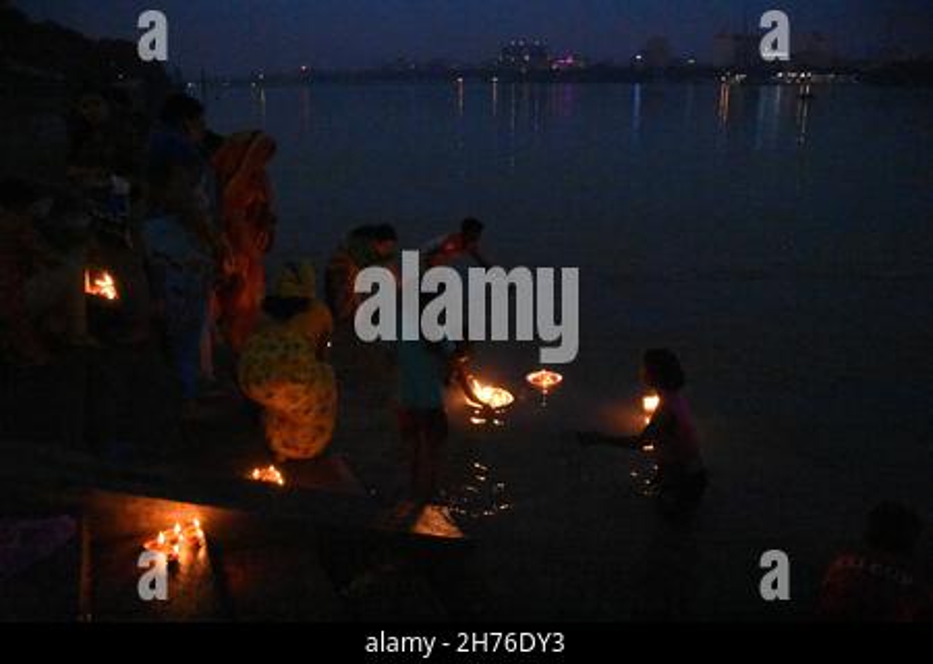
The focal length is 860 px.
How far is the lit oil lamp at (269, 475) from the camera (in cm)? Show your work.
Opposite edges: (249, 473), (285, 480)
True size: about 24.6 cm
Apparent size = sqrt((285 - 249)^2 + (480 - 473)^2) = 37 px
Depth = focal length * true size / apparent size = 860 * 24.6 / 37 = 571.8 cm
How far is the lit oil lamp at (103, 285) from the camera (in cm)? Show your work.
Opposite edges: (83, 288), (118, 288)
True size: about 27.0 cm
Apparent size = 118 - 83 = 35 px
Depth = focal length * true size / apparent size = 860 * 27.0 / 35 = 663.4 cm
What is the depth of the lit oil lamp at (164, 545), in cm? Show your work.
Opposite edges: (143, 543), (178, 558)
True size: about 18.8 cm
Apparent size = sqrt((178 - 143)^2 + (558 - 543)^2) = 38 px
Depth = focal length * true size / apparent size = 860 * 18.8 / 38 = 425.5 cm
